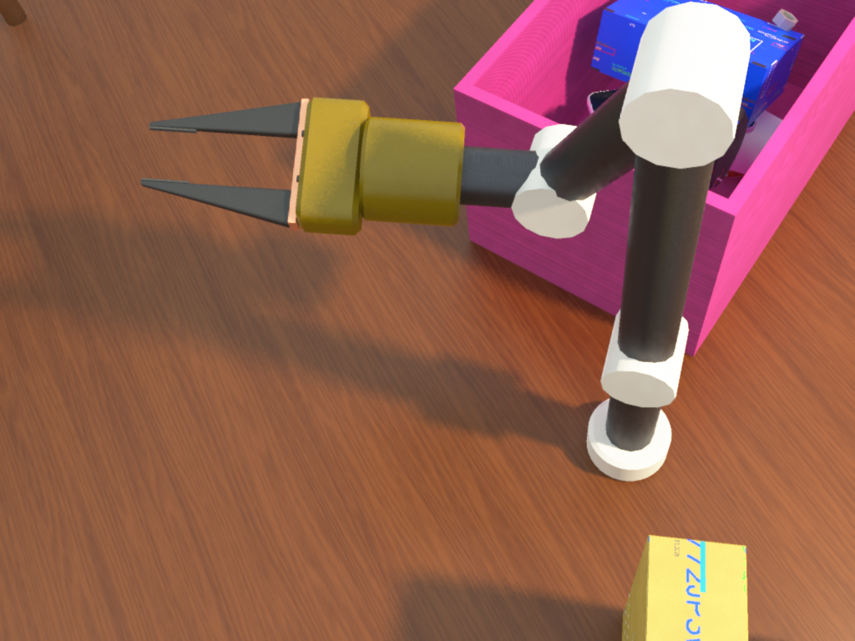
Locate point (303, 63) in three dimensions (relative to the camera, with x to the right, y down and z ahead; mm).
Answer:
(-154, -320, 1140)

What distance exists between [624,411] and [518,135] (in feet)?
0.813

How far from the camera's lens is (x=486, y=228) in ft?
3.063

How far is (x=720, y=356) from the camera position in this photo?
2.866ft

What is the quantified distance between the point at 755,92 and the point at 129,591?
2.342 ft

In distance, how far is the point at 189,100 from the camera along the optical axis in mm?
1126

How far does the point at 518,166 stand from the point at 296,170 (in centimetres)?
15.6

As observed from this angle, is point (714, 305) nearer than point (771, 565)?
No

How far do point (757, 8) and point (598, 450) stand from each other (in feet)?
1.732

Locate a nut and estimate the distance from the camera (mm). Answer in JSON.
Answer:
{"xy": [785, 20], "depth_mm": 860}

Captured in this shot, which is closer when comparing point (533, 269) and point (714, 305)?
point (714, 305)

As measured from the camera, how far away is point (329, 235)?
0.996 meters

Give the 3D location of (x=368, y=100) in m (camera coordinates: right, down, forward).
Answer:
(-0.070, -0.262, 1.095)

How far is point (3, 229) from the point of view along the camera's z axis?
1.050 m

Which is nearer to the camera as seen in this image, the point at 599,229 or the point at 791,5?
the point at 599,229

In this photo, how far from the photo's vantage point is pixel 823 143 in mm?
927

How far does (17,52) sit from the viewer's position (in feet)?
3.954

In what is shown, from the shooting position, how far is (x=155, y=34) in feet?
3.923
